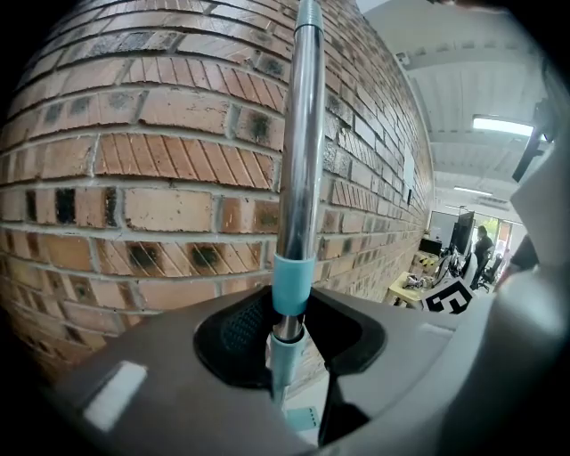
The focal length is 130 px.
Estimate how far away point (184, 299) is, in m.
0.152
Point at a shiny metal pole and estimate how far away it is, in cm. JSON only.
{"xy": [301, 168], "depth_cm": 6.4}
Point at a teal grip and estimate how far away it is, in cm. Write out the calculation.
Pixel: (291, 274)
Endpoints: (272, 284), (310, 287)
Span in pixels = sqrt((310 - 272)^2 + (287 - 284)^2) = 38 px
Actual span: about 2.3 cm
Distance = focal length * actual span / span in pixels = 130 * 2.3 / 38 = 7.9 cm
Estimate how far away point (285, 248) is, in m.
0.073
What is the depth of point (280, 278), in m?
0.076
